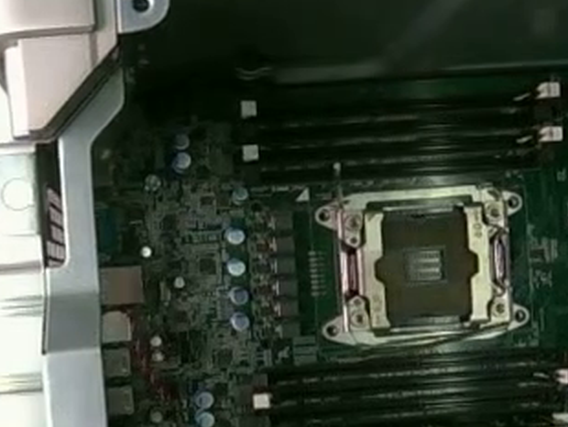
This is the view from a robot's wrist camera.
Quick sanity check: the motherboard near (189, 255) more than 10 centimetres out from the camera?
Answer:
yes
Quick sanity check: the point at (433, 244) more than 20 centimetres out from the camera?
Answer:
yes
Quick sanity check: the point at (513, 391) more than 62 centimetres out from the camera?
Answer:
no
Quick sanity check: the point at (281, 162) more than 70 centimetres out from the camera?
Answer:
no
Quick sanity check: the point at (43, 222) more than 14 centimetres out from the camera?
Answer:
yes
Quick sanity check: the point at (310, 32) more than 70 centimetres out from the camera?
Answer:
no
